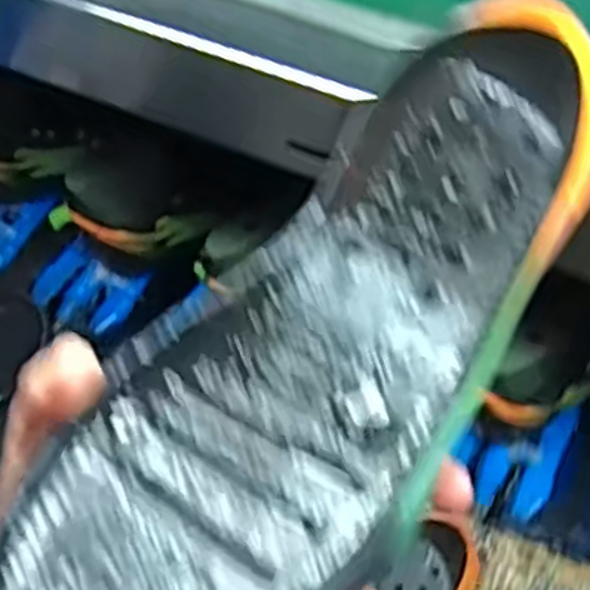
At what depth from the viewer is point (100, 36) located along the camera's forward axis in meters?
0.847

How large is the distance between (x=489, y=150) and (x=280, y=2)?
0.608 feet

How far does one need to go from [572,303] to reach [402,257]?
381mm

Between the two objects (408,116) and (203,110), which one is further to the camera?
(203,110)

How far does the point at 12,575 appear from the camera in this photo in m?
0.259

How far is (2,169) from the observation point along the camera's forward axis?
906 mm

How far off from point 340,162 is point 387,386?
0.256ft

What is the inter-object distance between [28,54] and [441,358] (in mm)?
673

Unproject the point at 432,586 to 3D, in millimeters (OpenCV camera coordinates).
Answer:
(98, 207, 640)

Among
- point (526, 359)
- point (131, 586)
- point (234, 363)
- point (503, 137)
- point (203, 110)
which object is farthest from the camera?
point (203, 110)

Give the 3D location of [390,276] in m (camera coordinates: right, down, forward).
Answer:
(0.033, -0.006, 0.306)

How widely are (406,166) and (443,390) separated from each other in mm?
83

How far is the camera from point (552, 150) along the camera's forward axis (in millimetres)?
327

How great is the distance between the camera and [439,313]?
0.302m

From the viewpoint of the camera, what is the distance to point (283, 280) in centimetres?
30.3

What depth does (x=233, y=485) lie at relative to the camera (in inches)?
11.25

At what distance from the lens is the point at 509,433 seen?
743 millimetres

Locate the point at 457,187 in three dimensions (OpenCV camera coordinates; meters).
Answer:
(0.058, -0.039, 0.321)

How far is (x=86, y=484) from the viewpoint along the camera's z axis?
27.5cm

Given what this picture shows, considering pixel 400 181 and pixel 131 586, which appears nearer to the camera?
pixel 131 586

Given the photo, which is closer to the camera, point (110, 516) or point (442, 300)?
point (110, 516)

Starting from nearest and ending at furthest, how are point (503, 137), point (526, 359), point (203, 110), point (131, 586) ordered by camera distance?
point (131, 586) → point (503, 137) → point (526, 359) → point (203, 110)

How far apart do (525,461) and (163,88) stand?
1.565 feet
